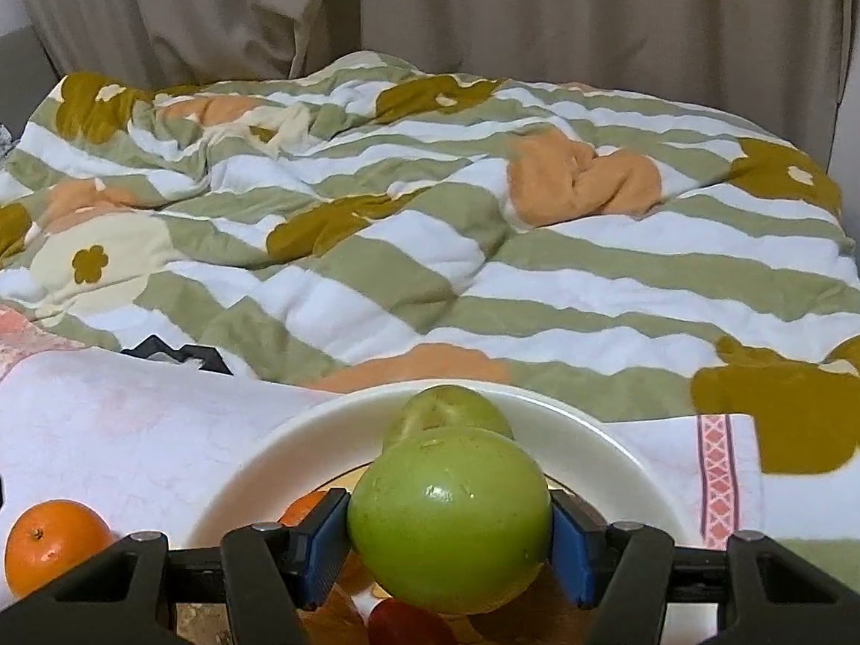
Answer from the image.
(1) With y pointing up, when moving the mouse from the small red fruit seen at <399, 628> to the green apple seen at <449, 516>, is the vertical offset negative or positive?
Solution: Positive
(2) After applying np.flipud to the image, which would appear higher, the green apple or the small red fruit seen at <399, 628>?
Solution: The small red fruit
